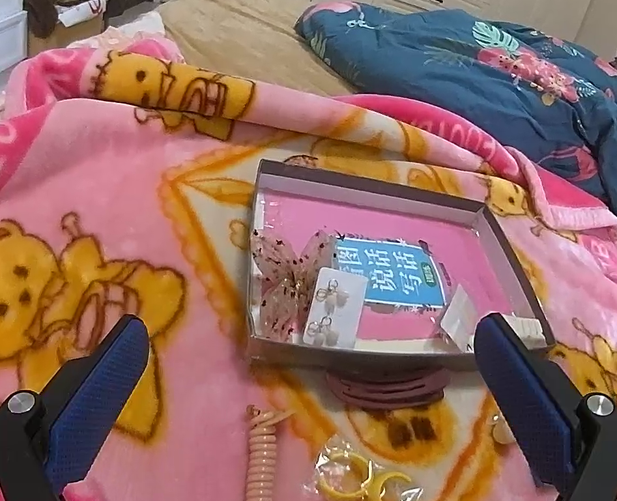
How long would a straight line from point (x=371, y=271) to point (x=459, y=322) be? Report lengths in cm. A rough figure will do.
about 10 centimetres
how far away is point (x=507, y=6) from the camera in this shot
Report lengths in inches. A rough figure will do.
about 85 inches
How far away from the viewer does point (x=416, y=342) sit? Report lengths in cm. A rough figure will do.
about 35 centimetres
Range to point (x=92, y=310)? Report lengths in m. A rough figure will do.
about 0.28 metres
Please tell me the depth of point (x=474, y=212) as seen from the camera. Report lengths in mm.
about 503 millimetres
